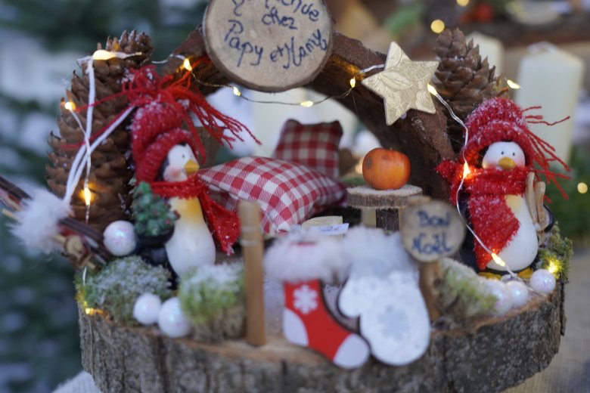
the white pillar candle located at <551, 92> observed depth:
70.5 cm
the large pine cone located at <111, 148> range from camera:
43.1 cm
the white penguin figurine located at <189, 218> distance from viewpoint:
43.0 cm
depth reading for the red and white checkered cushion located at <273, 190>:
49.6 cm
